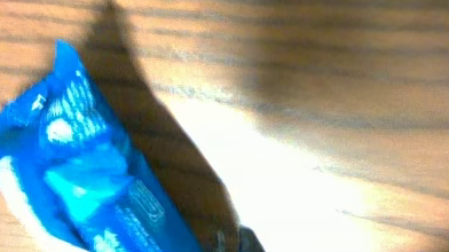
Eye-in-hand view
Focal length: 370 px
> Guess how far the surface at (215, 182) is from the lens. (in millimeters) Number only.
137
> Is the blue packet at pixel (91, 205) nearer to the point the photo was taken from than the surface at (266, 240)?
Yes
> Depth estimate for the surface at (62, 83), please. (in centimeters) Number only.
11.4
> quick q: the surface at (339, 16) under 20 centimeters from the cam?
Yes
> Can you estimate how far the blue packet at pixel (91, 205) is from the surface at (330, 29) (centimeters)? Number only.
9.2
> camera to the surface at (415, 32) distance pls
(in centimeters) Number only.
11.3
